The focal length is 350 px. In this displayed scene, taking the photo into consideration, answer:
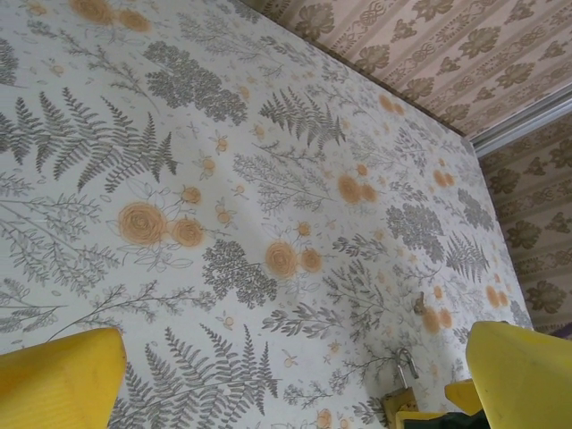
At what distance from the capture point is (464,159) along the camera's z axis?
80.0cm

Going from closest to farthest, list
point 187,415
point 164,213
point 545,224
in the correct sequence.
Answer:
point 187,415 < point 164,213 < point 545,224

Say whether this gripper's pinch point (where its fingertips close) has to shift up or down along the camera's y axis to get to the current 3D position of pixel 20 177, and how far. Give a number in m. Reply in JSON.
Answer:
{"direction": "up", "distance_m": 0.063}

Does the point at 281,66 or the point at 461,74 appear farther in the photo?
the point at 461,74

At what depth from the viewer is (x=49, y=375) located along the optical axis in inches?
2.68

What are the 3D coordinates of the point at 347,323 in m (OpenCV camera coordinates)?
(0.067, 0.124, 0.400)

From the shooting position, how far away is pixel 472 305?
578mm

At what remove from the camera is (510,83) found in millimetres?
737

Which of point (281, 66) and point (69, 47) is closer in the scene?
point (69, 47)

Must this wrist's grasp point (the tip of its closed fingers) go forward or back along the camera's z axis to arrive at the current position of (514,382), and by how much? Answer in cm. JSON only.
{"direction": "back", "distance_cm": 1.8}

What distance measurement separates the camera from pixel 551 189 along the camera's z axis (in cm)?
75.9

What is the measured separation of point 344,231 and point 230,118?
7.97 inches

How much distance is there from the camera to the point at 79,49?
33.0cm

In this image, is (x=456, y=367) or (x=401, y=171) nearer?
(x=456, y=367)

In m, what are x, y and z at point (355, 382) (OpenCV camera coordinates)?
(0.072, 0.180, 0.374)

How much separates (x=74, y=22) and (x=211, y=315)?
31.3cm

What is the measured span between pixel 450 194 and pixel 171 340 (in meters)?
0.597

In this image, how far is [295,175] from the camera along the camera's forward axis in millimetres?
442

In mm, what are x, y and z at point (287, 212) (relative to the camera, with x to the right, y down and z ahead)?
(-2, -3, 410)

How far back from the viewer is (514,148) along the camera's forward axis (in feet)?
2.765

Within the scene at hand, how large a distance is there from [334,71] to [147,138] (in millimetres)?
380

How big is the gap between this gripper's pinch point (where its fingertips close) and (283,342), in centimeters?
26.4

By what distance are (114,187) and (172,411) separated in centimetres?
18.9

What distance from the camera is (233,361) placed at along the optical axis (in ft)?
1.001

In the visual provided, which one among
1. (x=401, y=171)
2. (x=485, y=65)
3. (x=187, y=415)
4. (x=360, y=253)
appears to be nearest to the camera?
(x=187, y=415)

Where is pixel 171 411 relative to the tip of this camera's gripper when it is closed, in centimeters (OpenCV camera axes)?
(-9.1, 11.5, 16.8)

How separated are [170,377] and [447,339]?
15.73 inches
